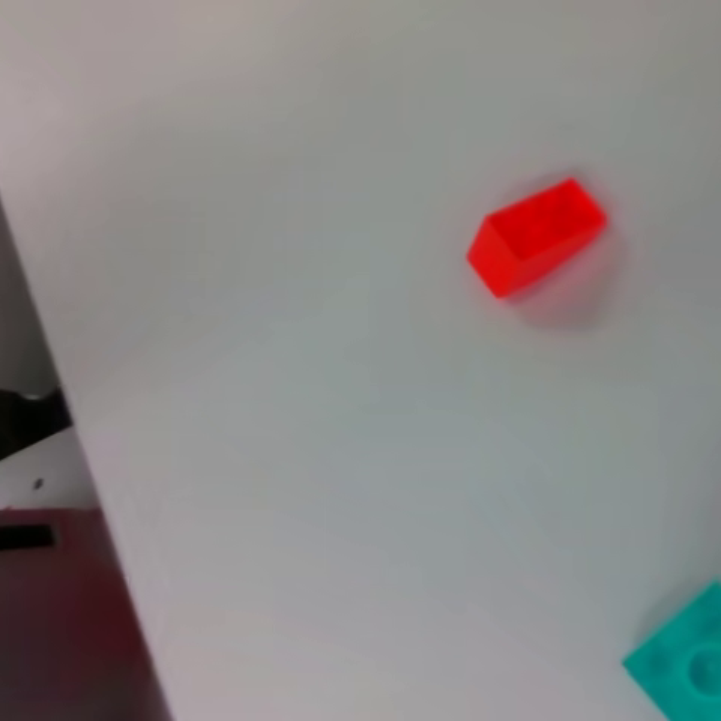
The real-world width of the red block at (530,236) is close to 2.1 centimetres.
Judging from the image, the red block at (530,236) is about 3.7 centimetres long.
